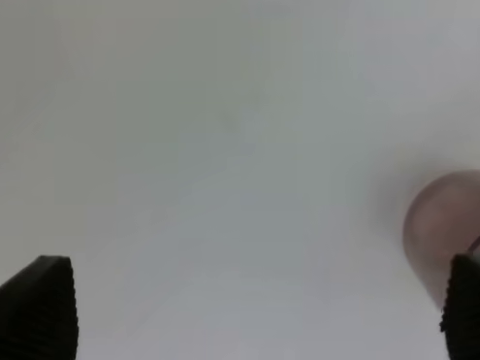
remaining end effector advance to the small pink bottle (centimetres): 13.6
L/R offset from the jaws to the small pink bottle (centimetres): right by 8.7
